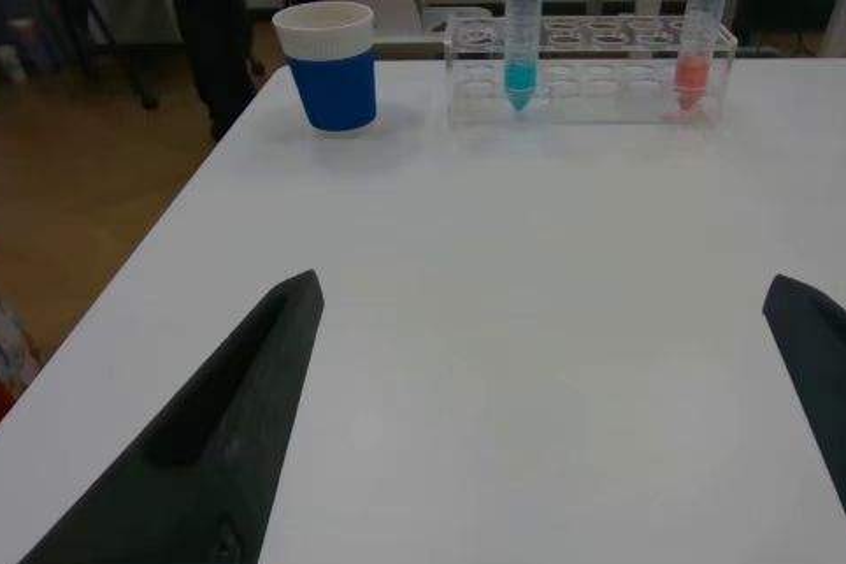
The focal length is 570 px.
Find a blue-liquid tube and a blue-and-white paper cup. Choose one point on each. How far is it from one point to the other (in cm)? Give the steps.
Blue-liquid tube: pixel (522, 28), depth ≈ 45.2 cm
Blue-and-white paper cup: pixel (323, 28), depth ≈ 41.4 cm
Offset across the image ≈ 14.8 cm
Depth offset = 45.2 − 41.4 = 3.8 cm
Distance = √(offset across the image² + depth offset²) = √(14.8² + 3.8²) = 15.3 cm
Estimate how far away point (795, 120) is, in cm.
50.8
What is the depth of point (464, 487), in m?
0.247
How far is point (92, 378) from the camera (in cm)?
29.1
